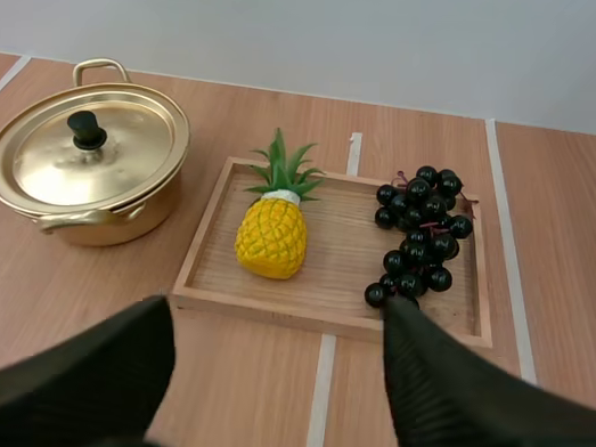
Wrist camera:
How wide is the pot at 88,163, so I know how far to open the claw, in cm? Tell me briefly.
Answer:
Edge to edge, the pot at 88,163 spans 16.7 cm.
